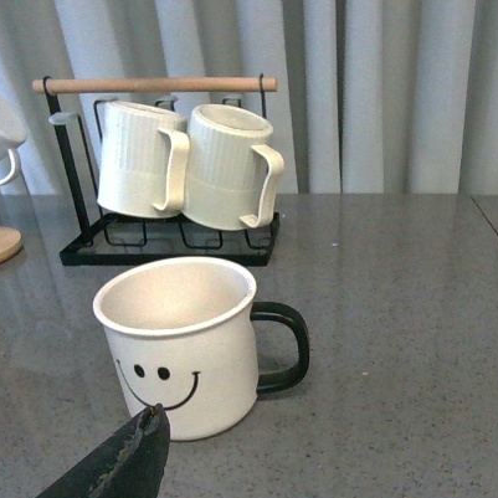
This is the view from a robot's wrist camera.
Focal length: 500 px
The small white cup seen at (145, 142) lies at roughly 0.455 m from the camera.
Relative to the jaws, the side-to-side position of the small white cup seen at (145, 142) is 0.165 m left.
